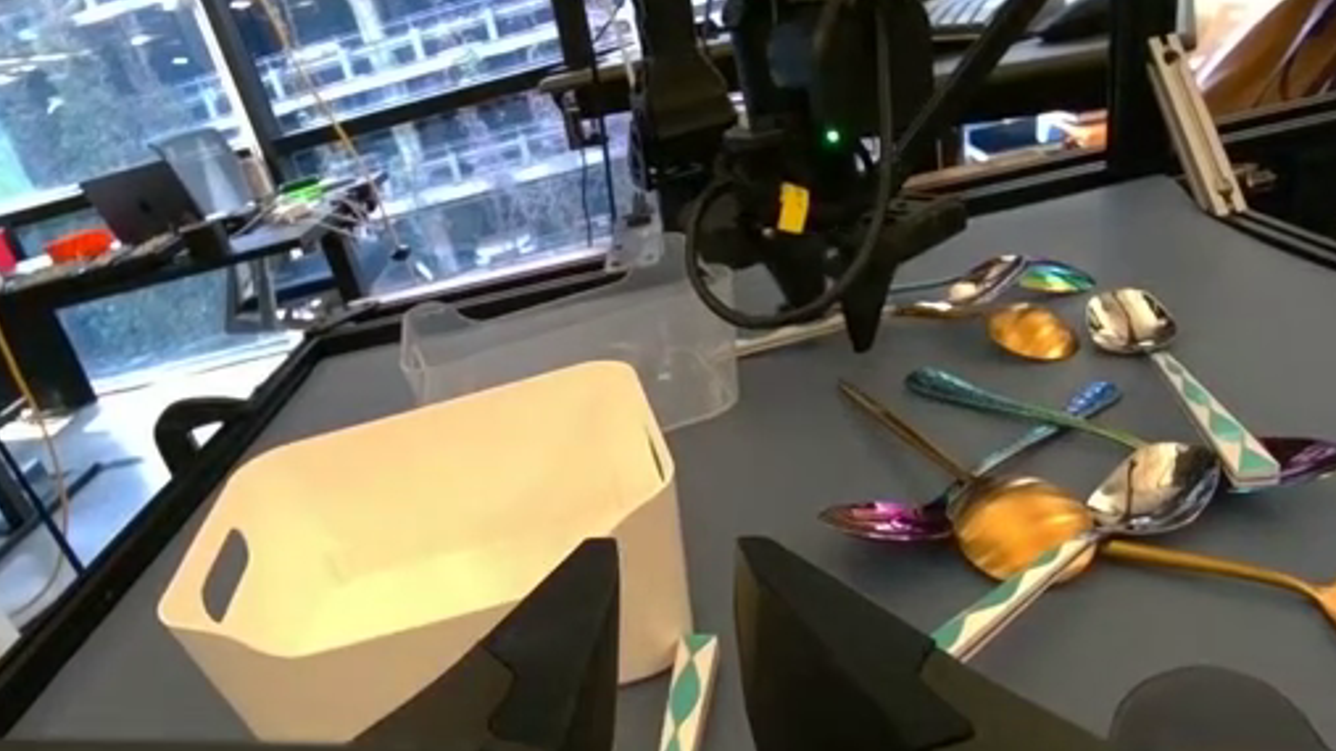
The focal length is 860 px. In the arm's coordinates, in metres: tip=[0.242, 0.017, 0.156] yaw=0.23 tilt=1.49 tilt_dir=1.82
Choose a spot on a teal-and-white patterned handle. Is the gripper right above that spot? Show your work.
Teal-and-white patterned handle: at (1250, 465)
Where the gripper would land: below the picture
Gap right in the picture: about 0.218 m
Gap up in the picture: about 0.197 m
Picture right, in the arm's axes = (cos(yaw), sin(yaw)) = (cos(0.23), sin(0.23)) = (0.974, 0.228)
Picture up, in the arm's axes = (-sin(yaw), cos(yaw)) = (-0.228, 0.974)
Move = gap right * picture right + gap up * picture up = 0.218 * (0.974, 0.228) + 0.197 * (-0.228, 0.974) = (0.167, 0.242) m
Goal = tip + move = (0.242, 0.017) + (0.167, 0.242) = (0.409, 0.259) m
Distance to move = sqrt(0.167^2 + 0.242^2) = 0.294 m
Lined up (within 0.02 m)? 0.294 >= 0.02, so no
